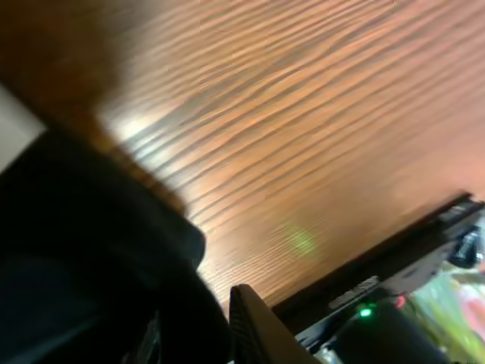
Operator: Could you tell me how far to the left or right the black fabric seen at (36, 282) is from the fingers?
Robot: left 6.3 centimetres
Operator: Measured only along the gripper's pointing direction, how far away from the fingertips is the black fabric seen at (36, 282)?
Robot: 2.7 centimetres
